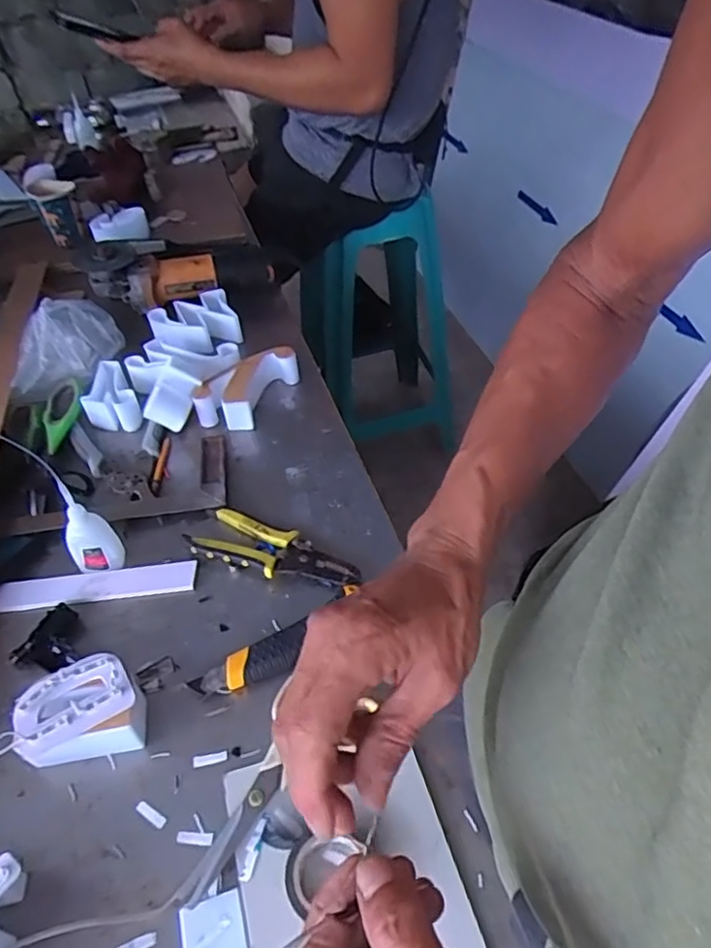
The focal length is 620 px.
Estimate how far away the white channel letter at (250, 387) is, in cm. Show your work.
Edge pixels: (199, 423), (297, 361)
Physical size ≈ 14.2 cm
Apparent size = √((297 − 199)² + (423 − 361)²) = 116 px
Depth = focal length × physical size / apparent size = 620 × 14.2 / 116 = 75.9 cm
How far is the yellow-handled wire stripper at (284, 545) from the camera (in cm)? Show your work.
Edge pixels: (186, 534), (354, 590)
Physical size ≈ 16.9 cm
Apparent size = √((354 − 186)² + (590 − 534)²) = 177 px
Depth = focal length × physical size / apparent size = 620 × 16.9 / 177 = 59.2 cm
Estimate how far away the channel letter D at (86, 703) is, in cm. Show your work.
Edge pixels: (12, 710), (146, 710)
Physical size ≈ 10.3 cm
Apparent size = 146 − 12 = 134 px
Depth = focal length × physical size / apparent size = 620 × 10.3 / 134 = 47.7 cm
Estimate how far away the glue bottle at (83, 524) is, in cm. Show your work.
Edge pixels: (56, 475), (104, 571)
Physical size ≈ 10.0 cm
Apparent size = √((104 − 56)² + (571 − 475)²) = 107 px
Depth = focal length × physical size / apparent size = 620 × 10.0 / 107 = 57.9 cm
